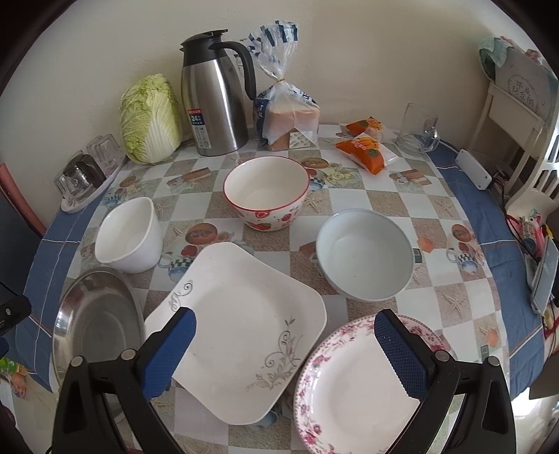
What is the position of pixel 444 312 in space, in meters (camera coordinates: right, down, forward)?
(0.219, 0.089, 0.220)

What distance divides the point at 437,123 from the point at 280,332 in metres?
0.689

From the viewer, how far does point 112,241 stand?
26.3 centimetres

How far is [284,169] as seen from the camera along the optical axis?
0.305 metres

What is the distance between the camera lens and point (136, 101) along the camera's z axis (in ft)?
0.893

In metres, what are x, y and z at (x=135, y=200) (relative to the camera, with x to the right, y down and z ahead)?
(-0.228, -0.071, 0.270)

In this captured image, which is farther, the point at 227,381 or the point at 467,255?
the point at 467,255

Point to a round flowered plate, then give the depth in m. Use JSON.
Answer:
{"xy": [356, 387], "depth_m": 0.182}

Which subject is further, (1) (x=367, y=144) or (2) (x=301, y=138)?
(2) (x=301, y=138)

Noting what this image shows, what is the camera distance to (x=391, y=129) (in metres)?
0.486

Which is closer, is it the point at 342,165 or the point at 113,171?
the point at 342,165

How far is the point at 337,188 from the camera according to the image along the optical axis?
1.141 ft

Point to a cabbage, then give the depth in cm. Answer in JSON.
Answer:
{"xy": [150, 119], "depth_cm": 31.4}

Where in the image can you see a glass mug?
(418, 131)

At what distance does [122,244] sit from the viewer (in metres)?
0.286

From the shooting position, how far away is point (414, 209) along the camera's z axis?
0.320m

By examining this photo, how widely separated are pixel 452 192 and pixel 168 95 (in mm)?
636

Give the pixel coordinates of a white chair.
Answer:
[534, 200]

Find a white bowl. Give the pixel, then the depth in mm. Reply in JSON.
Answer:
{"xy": [130, 237], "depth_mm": 301}

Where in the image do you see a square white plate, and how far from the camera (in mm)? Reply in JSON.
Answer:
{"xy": [241, 331], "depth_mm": 222}

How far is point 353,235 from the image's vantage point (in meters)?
0.257

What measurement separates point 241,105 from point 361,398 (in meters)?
0.528

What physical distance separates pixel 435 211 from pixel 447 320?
20.1 centimetres
